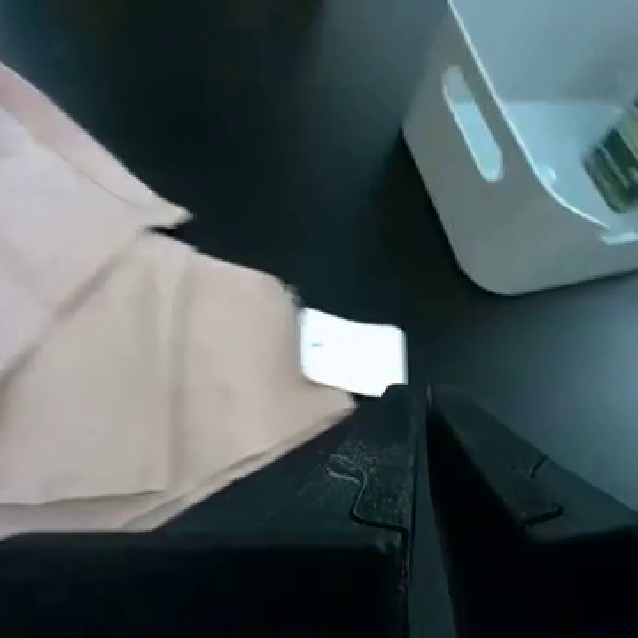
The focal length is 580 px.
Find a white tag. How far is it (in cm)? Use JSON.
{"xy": [353, 353], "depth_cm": 25.3}
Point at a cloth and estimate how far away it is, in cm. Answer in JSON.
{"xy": [57, 381], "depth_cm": 20.2}
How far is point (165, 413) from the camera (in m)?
0.21
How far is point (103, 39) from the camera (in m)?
0.29
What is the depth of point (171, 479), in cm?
20.3
